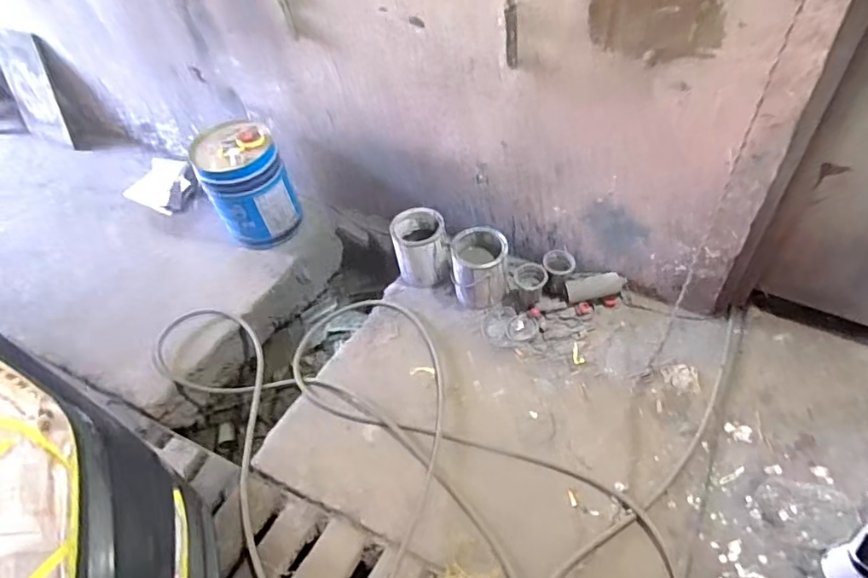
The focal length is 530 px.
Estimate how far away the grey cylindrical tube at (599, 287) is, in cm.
168.8
